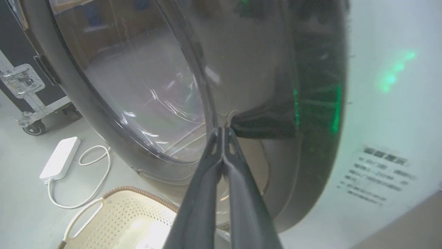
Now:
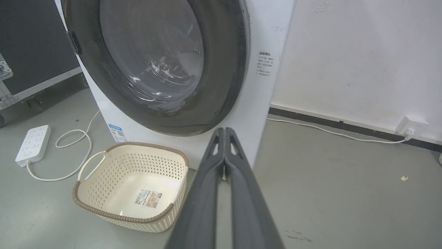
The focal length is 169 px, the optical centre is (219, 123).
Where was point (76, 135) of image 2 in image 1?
[99, 151]
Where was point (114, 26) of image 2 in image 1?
[88, 45]
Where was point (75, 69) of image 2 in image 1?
hidden
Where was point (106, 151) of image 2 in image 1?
[104, 198]
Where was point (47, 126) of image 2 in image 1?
[76, 138]
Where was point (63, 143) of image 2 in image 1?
[86, 160]
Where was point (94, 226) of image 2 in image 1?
out of view
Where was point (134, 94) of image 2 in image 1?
[125, 140]
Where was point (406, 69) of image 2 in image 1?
out of view
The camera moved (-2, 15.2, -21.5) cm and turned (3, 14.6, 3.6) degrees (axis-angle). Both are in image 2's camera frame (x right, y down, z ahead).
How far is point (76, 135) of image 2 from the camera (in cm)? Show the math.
In image 1: (99, 151)
Lens distortion: too large to triangulate
Estimated depth ≈ 83.5 cm
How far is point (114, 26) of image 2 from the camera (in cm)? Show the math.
In image 1: (88, 45)
Lens distortion: too large to triangulate
Estimated depth ≈ 43.4 cm
